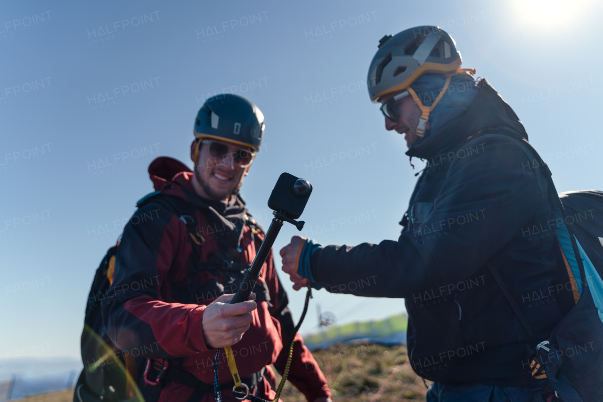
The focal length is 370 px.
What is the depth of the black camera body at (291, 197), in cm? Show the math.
Edge pixels: (303, 179), (286, 216)
True size ≈ 20.3 cm
Size in pixels = √((303 - 286)² + (216 - 179)²) = 41 px
Distance = focal length · true size / size in pixels = 370 · 20.3 / 41 = 183.2 cm
